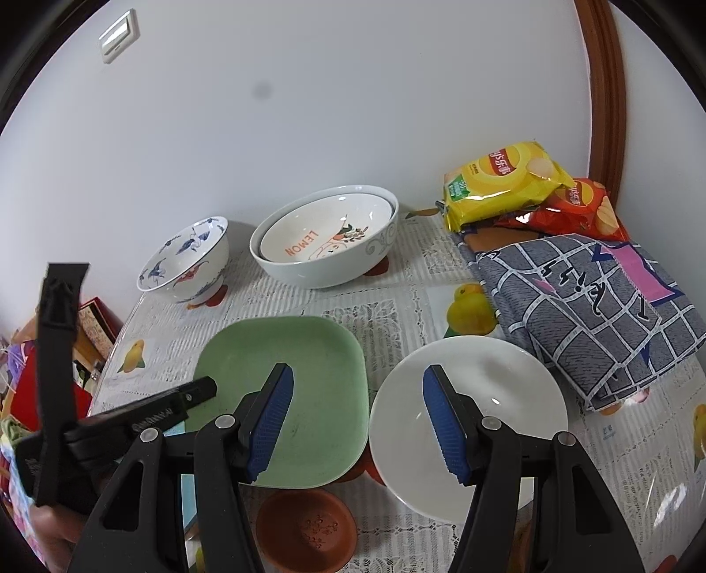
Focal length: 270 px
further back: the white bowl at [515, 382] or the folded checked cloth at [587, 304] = the folded checked cloth
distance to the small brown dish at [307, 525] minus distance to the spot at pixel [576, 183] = -12.9 cm
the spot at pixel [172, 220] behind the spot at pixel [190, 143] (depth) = 8.8 cm
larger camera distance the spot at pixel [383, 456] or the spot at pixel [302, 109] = the spot at pixel [302, 109]
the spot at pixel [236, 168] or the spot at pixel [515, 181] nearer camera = the spot at pixel [515, 181]
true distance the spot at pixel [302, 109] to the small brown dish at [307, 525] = 47.3 cm
